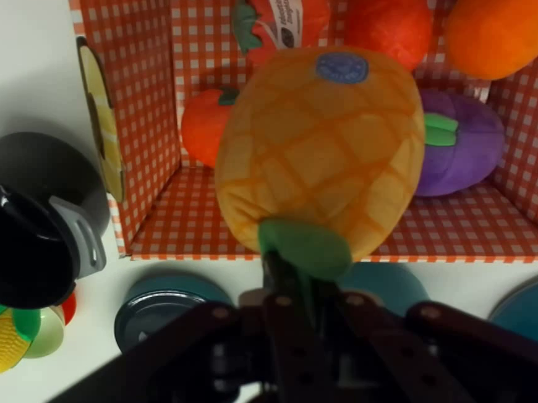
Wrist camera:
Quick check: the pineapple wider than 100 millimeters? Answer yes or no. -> no
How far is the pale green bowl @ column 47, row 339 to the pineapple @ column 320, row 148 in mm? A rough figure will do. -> Around 338 millimeters.
